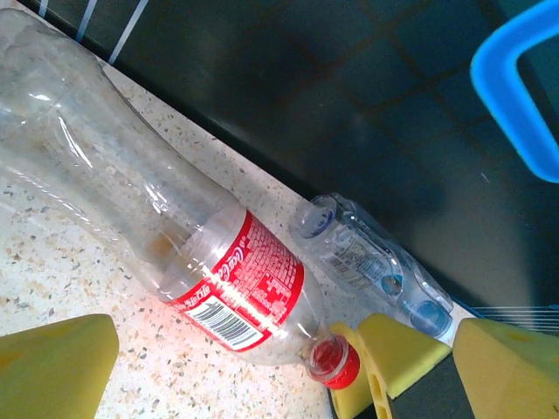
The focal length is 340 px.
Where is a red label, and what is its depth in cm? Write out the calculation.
Pixel: (239, 305)
Edge pixels: (208, 333), (284, 245)
Span in the image = sqrt((284 - 208)**2 + (333 - 245)**2) = 116 px
Real span ~ 5.6 cm
Distance from the camera = focal length * real span / span in the image = 340 * 5.6 / 116 = 16.4 cm
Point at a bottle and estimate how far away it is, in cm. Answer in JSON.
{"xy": [74, 141], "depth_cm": 14.0}
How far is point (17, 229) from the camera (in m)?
0.150
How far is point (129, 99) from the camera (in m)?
0.196
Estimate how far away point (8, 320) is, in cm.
14.2
